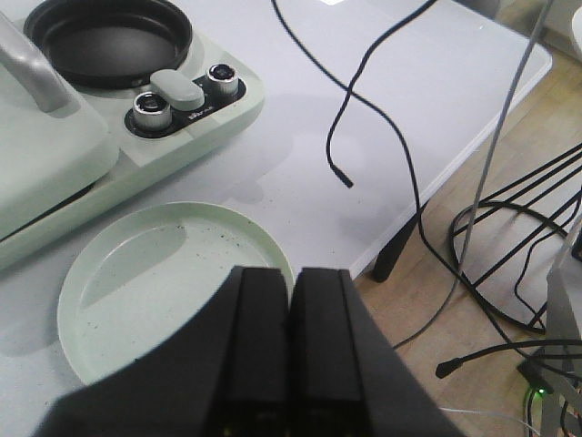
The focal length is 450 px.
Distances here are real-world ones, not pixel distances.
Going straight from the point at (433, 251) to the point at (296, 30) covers 45.1 in.
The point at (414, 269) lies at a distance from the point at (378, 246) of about 45.9 in.
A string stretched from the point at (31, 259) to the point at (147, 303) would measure 4.3 in.
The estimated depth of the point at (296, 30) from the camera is 26.4 in.
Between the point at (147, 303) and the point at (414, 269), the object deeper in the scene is the point at (414, 269).
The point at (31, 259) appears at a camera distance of 15.1 in.
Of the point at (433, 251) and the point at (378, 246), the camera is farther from the point at (433, 251).
